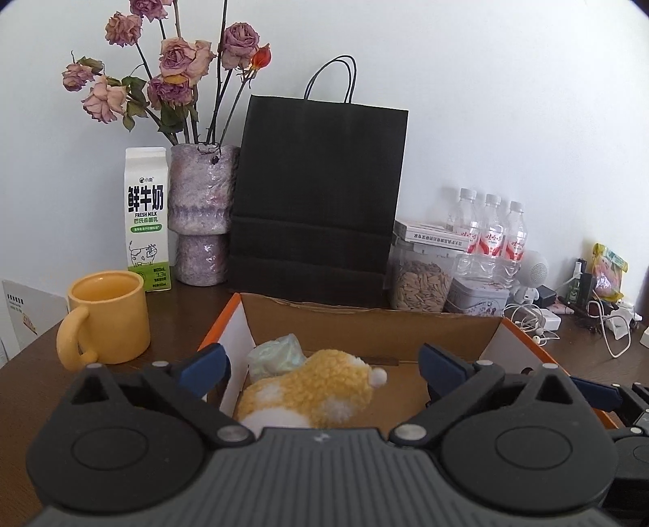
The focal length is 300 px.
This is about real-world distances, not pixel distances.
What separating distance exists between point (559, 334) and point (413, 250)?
358mm

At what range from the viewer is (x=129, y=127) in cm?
36.1

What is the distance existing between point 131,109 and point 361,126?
0.362 metres

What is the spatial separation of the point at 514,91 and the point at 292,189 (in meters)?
0.536

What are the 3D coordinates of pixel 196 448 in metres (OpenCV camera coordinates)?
(-0.026, 0.037, 0.051)

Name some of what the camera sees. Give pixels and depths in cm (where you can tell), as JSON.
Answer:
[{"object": "fluffy yellow toy", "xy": [312, 391]}, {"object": "cardboard box", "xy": [365, 320], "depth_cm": 32.5}]

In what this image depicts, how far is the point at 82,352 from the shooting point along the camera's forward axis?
22.8 centimetres

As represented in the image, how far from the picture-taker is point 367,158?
428 mm

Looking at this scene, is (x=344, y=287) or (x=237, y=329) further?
(x=344, y=287)

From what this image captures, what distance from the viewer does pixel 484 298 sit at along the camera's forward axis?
1.541 feet

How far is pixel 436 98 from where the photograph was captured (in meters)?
0.492

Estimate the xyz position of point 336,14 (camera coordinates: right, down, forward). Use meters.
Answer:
(0.027, -0.506, 0.439)

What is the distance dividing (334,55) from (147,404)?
60.4 centimetres

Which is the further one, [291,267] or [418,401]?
[291,267]

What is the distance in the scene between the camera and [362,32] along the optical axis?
45.2 cm

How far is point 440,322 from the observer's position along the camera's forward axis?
0.329 meters

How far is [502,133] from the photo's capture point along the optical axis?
1.660 feet

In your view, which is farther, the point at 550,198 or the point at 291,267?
the point at 550,198
